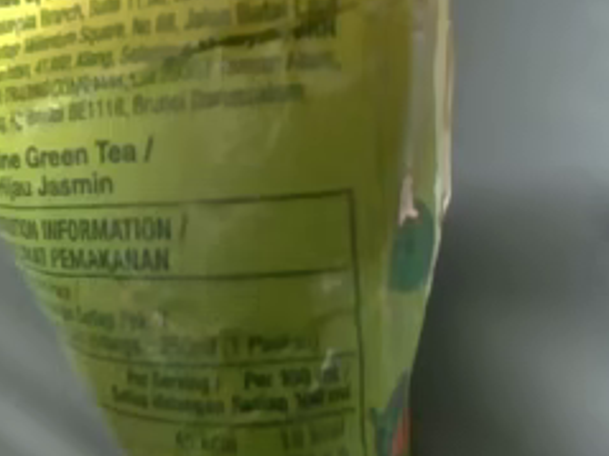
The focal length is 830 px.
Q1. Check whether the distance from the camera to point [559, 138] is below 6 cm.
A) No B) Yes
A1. A) No

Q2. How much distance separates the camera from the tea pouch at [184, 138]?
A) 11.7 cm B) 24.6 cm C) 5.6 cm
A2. C) 5.6 cm

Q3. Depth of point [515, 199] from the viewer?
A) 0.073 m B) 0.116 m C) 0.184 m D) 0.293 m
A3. B) 0.116 m

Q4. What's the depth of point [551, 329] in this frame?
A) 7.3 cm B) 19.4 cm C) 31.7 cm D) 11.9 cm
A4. D) 11.9 cm

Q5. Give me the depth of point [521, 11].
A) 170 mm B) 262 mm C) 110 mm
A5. C) 110 mm

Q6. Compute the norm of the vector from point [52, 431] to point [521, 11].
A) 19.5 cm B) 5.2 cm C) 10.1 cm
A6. C) 10.1 cm

